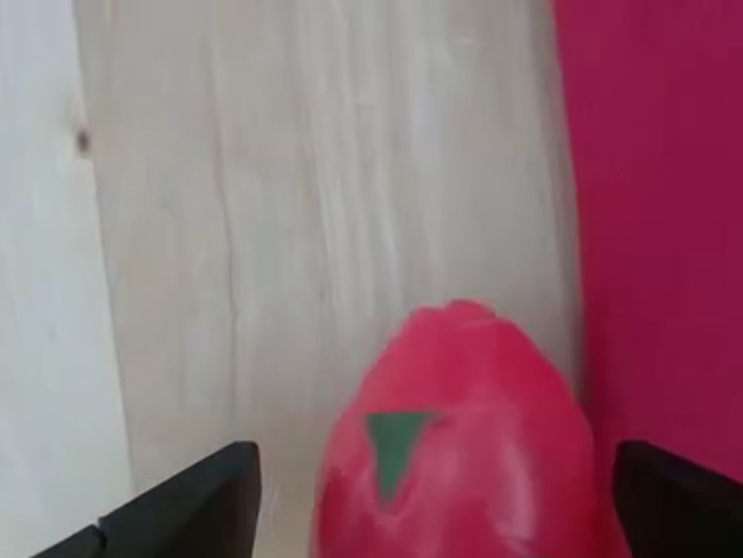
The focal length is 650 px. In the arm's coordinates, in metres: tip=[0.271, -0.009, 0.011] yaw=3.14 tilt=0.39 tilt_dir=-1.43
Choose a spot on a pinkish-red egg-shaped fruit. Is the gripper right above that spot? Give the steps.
Pinkish-red egg-shaped fruit: at (455, 505)
Going straight down, the gripper lands at: (442, 476)
Error right in the image ≈ 0.001 m
Error up in the image ≈ -0.002 m
Image right, in the arm's axes = (cos(yaw), sin(yaw)) = (cos(3.14), sin(3.14)) = (-1.000, 0.002)
Image up, in the arm's axes = (-sin(yaw), cos(yaw)) = (-0.002, -1.000)
Move = error right * image right + error up * image up = 0.001 * (-1.000, 0.002) + (-0.002) * (-0.002, -1.000) = (-0.001, 0.002) m
New position = tip + move = (0.271, -0.009) + (-0.001, 0.002) = (0.270, -0.007) m
Length of the move = sqrt((-0.001)^2 + 0.002^2) = 0.002 m
Lined up (within 0.02 m)? 0.002 < 0.02, so yes
